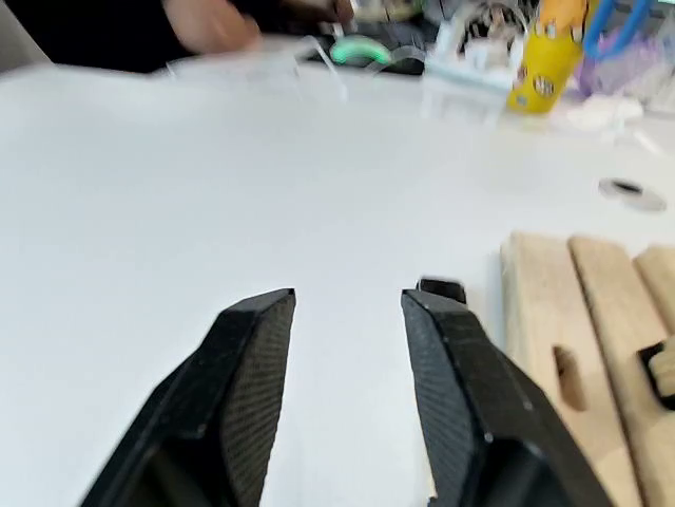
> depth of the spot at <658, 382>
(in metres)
0.134 metres
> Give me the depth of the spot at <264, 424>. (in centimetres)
7.1 centimetres
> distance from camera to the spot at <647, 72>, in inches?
21.0 inches
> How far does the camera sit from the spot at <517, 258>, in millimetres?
192 millimetres
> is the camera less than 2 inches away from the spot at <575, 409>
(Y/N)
N
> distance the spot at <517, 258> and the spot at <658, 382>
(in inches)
3.4 inches
